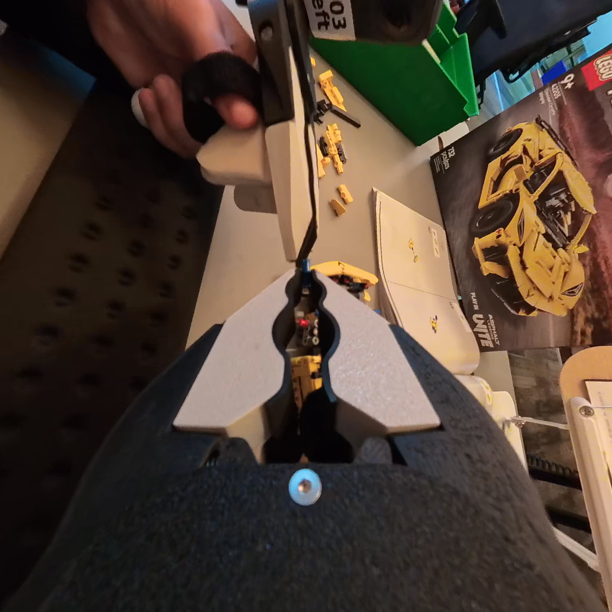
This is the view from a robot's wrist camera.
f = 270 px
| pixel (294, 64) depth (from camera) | 13.8 cm |
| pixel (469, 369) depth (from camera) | 40.2 cm |
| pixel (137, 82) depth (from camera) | 17.5 cm |
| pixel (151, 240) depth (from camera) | 18.4 cm |
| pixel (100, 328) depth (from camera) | 15.8 cm |
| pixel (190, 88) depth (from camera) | 13.4 cm |
